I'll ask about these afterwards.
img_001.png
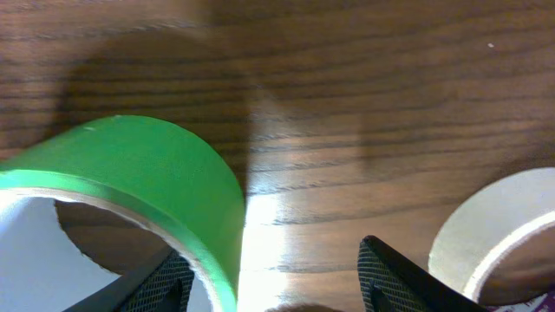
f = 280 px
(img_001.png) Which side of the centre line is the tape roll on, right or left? right
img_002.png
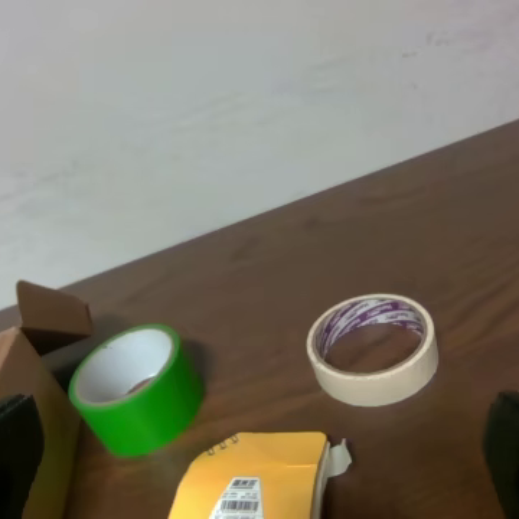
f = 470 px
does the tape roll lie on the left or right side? left
